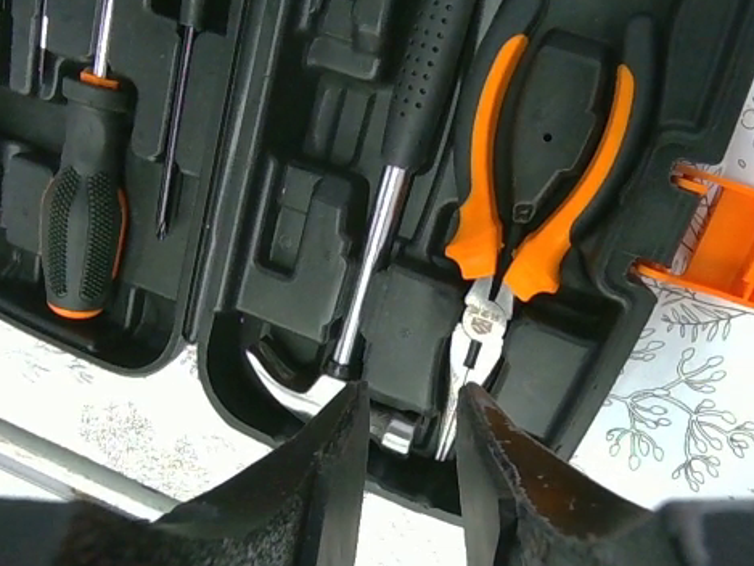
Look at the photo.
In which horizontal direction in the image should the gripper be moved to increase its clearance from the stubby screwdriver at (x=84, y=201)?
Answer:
Right
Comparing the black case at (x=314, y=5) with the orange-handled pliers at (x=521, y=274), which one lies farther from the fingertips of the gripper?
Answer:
The black case
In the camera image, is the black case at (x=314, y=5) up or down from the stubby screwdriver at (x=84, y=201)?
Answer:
Up
